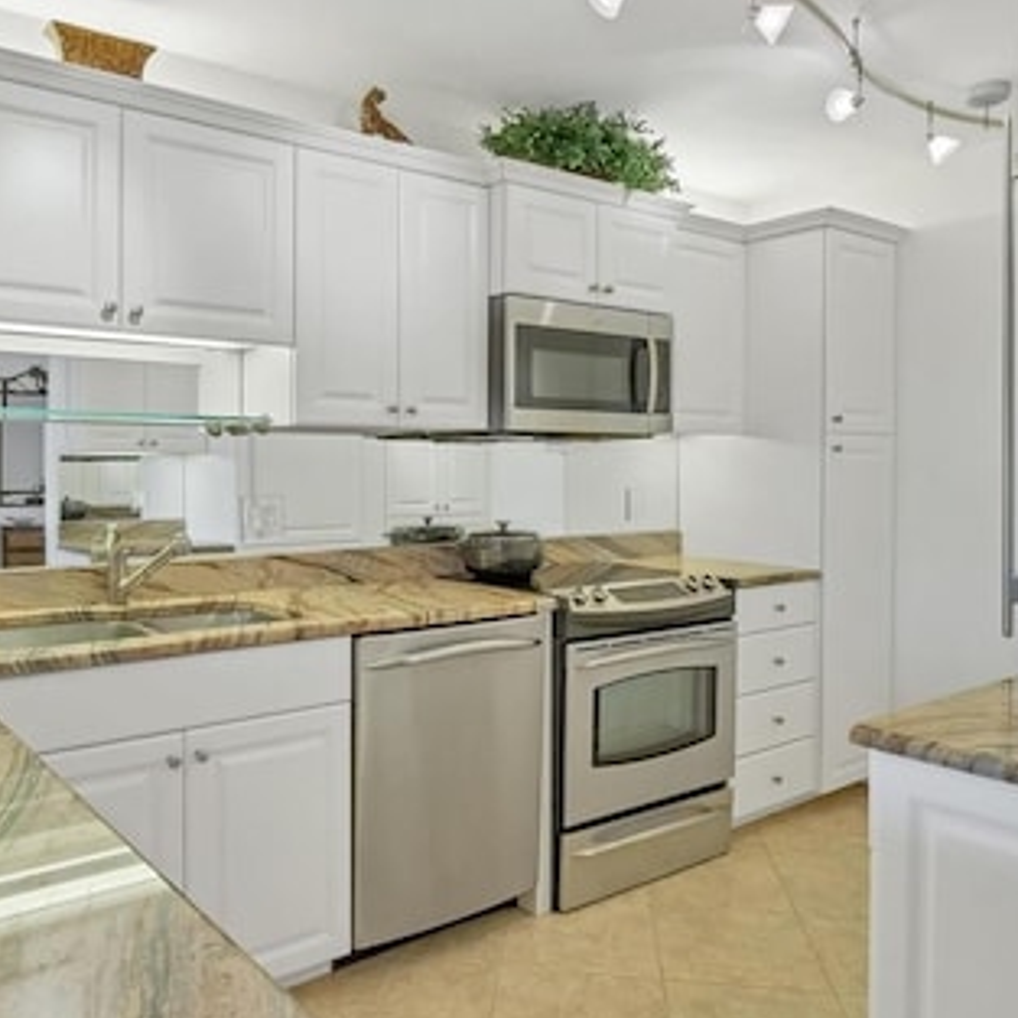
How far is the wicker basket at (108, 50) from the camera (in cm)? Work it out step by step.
Edges: (46, 33), (151, 61)
Physical span ≈ 26.8 cm
Span in pixels = √((151 - 46)² + (61 - 33)²) = 109 px
Focal length ≈ 960 px
Depth = focal length · physical span / span in pixels = 960 · 26.8 / 109 = 236.0 cm
